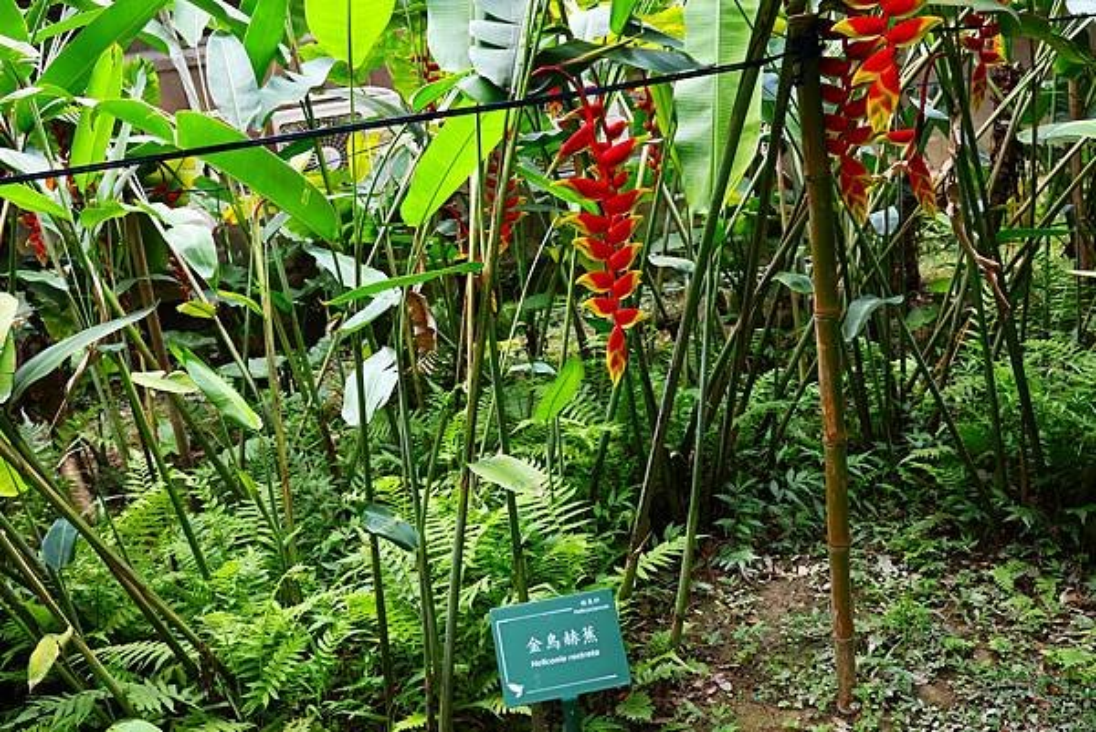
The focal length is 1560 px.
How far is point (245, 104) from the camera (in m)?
2.841
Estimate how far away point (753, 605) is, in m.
3.499
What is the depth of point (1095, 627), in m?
3.288
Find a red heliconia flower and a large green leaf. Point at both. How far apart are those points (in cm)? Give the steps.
Red heliconia flower: at (607, 223), depth ~ 257.6 cm
Large green leaf: at (260, 172), depth ~ 243.4 cm
Gap across the image ~ 55.1 cm
Depth gap = 257.6 - 243.4 = 14.2 cm
Distance = sqrt(gap across the image**2 + depth gap**2) = sqrt(55.1**2 + 14.2**2) = 56.9 cm
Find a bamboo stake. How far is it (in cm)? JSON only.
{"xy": [828, 345], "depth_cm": 260.9}
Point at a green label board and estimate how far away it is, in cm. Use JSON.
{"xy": [559, 648], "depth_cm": 272.2}
